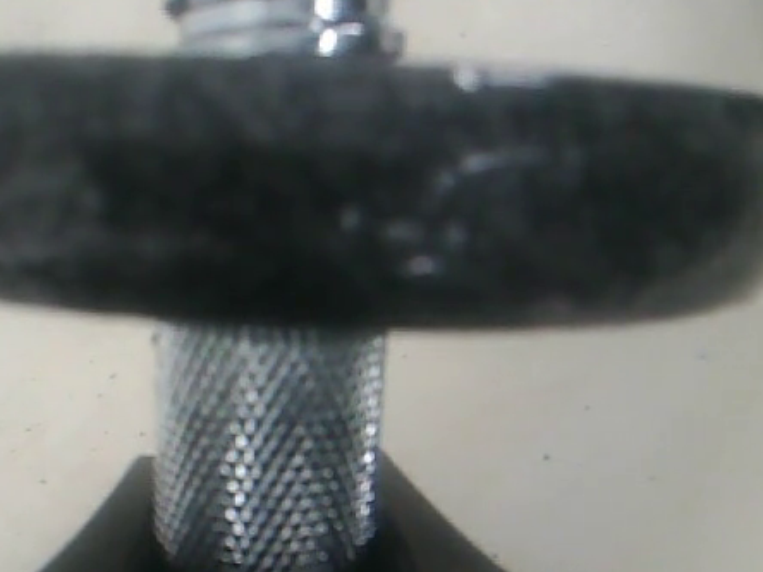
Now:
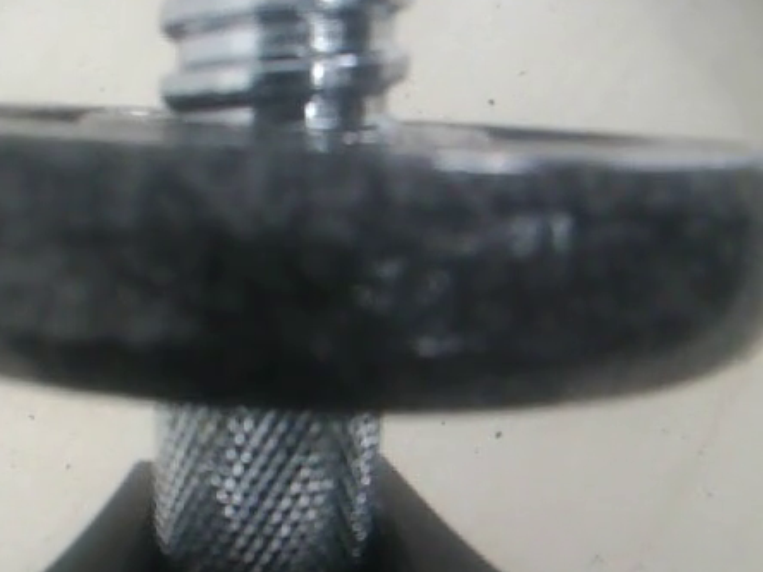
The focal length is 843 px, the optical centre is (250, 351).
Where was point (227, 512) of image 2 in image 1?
moved
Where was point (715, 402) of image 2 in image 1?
out of view
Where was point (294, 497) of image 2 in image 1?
moved
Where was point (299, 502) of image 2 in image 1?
moved
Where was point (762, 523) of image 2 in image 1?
out of view
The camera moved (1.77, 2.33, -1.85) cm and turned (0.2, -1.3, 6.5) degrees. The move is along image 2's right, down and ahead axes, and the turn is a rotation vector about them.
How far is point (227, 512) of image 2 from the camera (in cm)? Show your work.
Same point in image 1: it moved, so can't triangulate
Estimated depth: about 9.2 cm
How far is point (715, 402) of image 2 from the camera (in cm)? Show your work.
Same point in image 1: out of view, so can't triangulate
Estimated depth: about 20.0 cm
